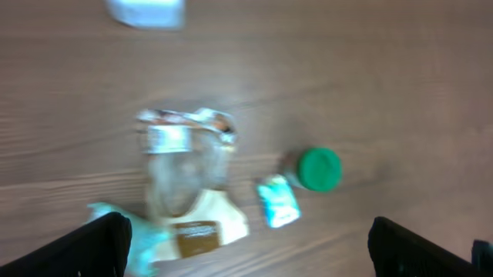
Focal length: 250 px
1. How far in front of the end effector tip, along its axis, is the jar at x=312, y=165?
About 23.9 centimetres.
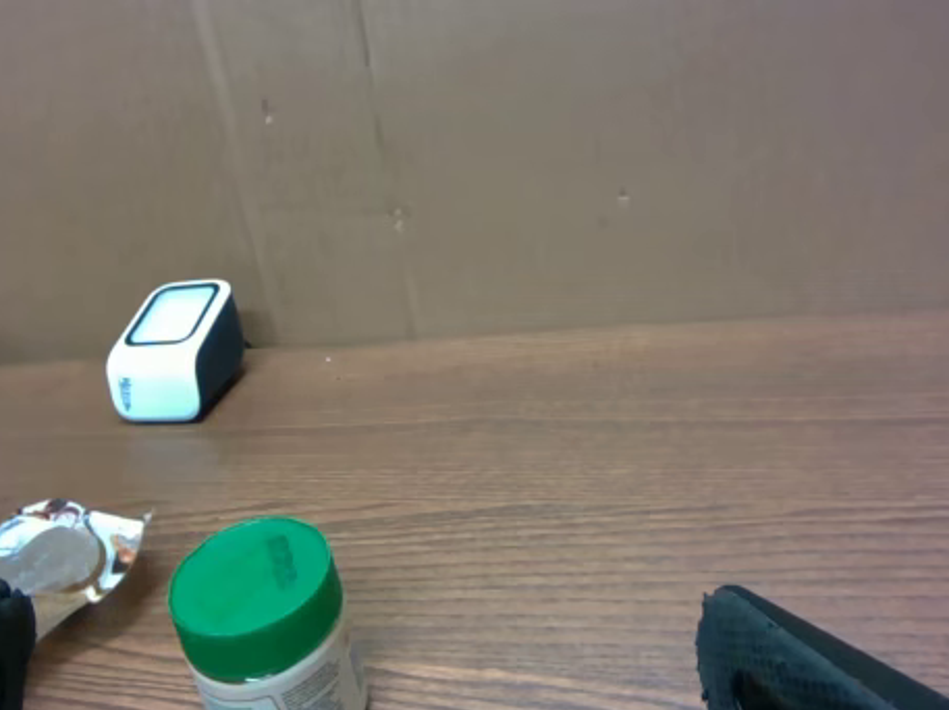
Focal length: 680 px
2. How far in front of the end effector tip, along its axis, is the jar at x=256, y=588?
About 12.7 centimetres.
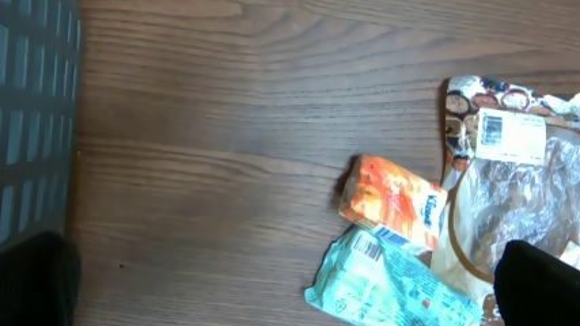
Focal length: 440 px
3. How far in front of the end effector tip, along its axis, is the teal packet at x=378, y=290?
About 16.8 centimetres.
